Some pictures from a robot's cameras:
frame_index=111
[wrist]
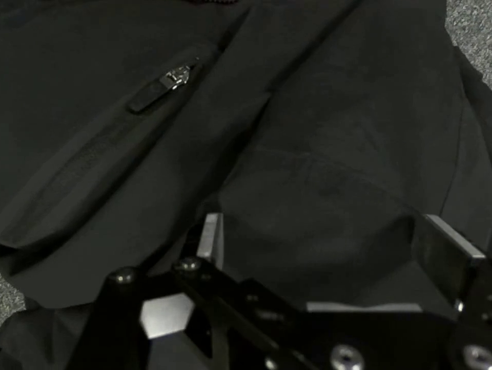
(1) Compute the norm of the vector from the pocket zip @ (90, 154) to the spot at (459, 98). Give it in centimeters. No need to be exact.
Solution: About 19 centimetres.
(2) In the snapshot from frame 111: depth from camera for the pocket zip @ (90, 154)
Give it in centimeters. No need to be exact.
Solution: About 17 centimetres.
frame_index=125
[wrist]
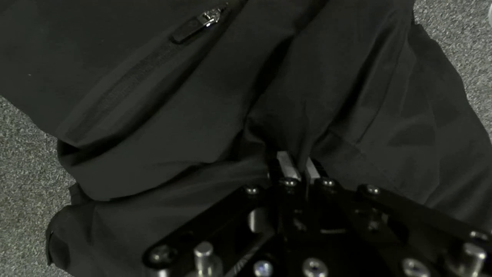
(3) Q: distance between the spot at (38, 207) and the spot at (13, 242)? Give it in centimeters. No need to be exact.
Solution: About 22 centimetres.
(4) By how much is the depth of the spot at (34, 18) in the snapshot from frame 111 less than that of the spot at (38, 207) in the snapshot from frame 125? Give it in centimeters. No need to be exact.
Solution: 87 centimetres.
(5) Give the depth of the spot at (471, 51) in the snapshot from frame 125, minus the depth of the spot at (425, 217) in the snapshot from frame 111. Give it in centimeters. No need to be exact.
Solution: 83 centimetres.
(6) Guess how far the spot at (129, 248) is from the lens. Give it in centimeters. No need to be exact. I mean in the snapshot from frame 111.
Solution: About 17 centimetres.
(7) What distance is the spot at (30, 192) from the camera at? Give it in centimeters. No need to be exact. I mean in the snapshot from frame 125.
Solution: About 103 centimetres.
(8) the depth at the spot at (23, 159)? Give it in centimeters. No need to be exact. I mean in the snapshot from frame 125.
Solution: About 98 centimetres.
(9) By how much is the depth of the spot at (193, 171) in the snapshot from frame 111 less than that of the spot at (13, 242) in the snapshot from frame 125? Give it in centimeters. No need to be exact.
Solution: 94 centimetres.
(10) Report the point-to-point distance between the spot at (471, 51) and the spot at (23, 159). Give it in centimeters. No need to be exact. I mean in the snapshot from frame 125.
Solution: About 171 centimetres.
